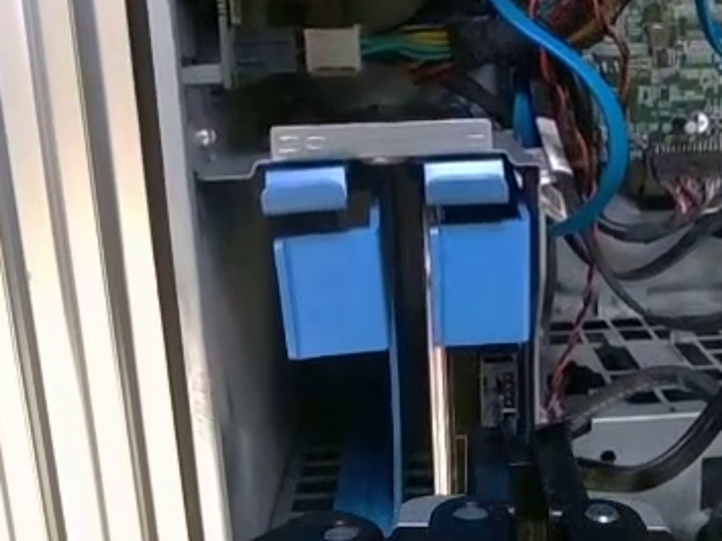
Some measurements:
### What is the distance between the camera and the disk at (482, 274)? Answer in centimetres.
Looks like 16.0 cm.

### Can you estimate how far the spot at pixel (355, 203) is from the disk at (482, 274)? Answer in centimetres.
It's about 3.0 cm.

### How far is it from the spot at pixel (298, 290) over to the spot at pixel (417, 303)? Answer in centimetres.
I'd say 3.1 cm.

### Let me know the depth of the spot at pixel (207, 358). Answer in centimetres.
16.4 cm from the camera.

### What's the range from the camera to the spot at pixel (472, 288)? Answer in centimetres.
Maybe 16.0 cm.

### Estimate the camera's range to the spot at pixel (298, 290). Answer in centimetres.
Depth: 16.9 cm.

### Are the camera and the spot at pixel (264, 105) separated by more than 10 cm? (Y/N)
Y

